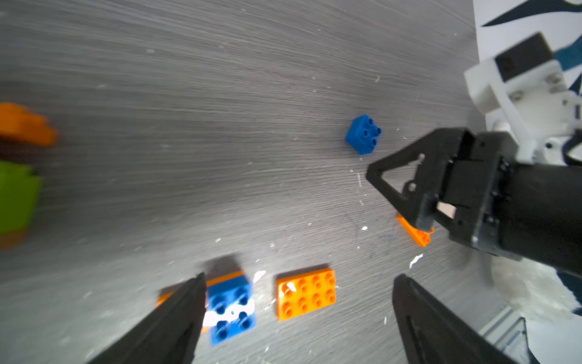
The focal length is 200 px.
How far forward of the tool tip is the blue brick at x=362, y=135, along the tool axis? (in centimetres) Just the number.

16

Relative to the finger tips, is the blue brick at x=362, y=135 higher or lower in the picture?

higher

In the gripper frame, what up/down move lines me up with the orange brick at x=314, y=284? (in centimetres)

9 down

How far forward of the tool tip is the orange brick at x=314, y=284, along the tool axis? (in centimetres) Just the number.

7

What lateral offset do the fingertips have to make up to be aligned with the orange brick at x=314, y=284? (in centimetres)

2 right

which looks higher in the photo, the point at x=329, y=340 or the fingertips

the fingertips

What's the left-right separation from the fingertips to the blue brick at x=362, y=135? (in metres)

0.08 right

